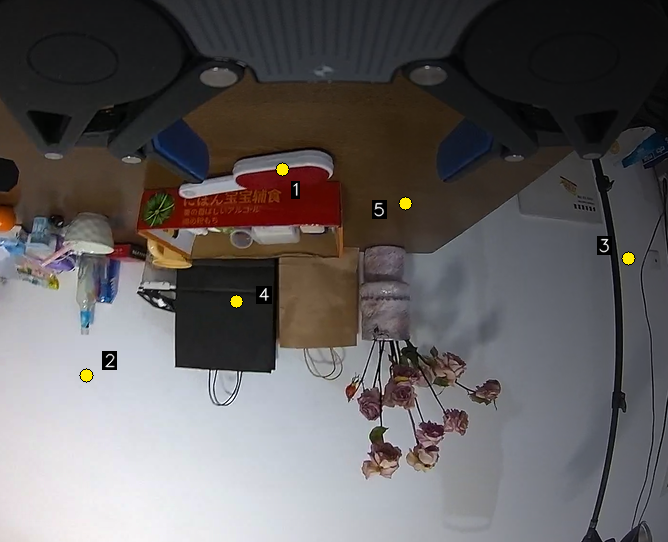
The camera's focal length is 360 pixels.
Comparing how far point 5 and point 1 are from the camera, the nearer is point 1.
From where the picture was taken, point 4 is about 853 millimeters away.
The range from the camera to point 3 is 1095 millimeters.
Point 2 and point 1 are 950 millimeters apart.
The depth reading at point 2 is 878 millimeters.
